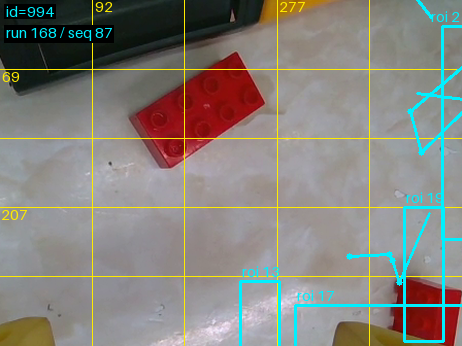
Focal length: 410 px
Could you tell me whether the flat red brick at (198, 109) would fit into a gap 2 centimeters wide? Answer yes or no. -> no
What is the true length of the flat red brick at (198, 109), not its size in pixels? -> ~6.6 centimeters
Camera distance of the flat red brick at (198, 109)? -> ~20.7 centimeters
